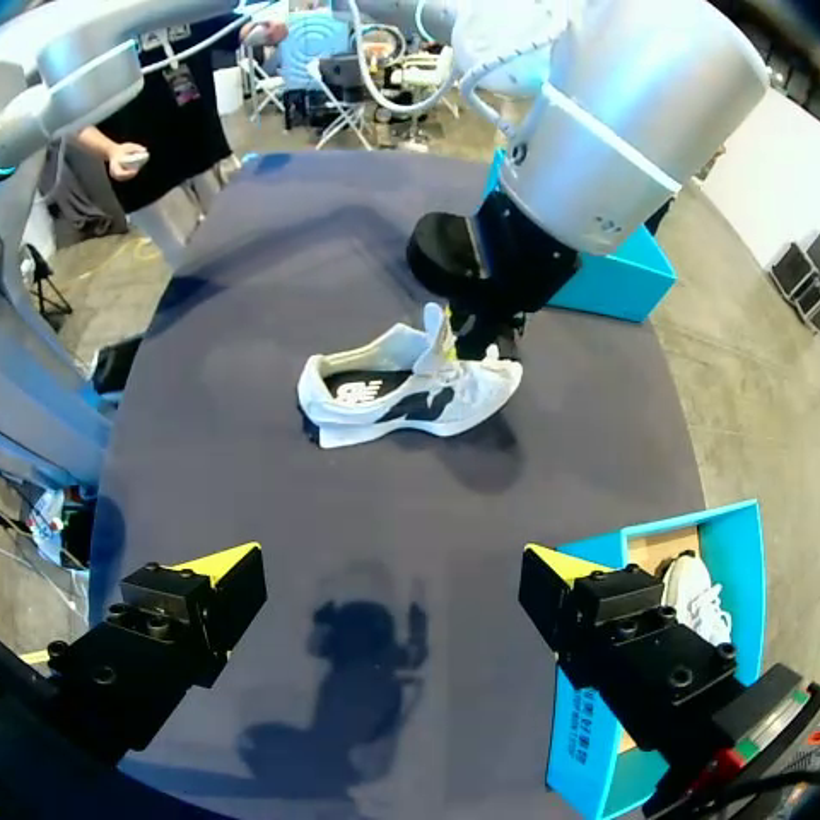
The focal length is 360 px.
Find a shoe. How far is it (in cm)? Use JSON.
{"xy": [342, 414], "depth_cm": 38.9}
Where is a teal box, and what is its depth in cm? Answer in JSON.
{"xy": [627, 282], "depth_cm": 49.9}
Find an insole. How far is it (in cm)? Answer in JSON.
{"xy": [357, 385], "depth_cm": 43.9}
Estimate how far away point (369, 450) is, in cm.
45.2
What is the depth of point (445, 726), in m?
0.311
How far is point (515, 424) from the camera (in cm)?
48.0
